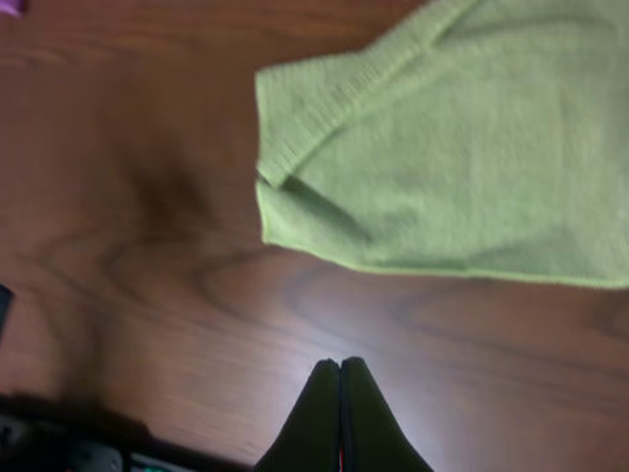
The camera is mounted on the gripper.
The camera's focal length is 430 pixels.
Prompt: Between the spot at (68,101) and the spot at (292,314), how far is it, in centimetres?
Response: 34.0 centimetres.

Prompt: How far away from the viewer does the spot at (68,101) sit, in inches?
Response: 18.4 inches.

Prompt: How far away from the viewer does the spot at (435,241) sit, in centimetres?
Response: 32.2 centimetres.

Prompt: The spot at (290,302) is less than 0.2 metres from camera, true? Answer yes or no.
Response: No.

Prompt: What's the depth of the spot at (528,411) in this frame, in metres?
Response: 0.297 metres.

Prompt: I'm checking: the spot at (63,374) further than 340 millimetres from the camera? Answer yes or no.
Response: Yes.

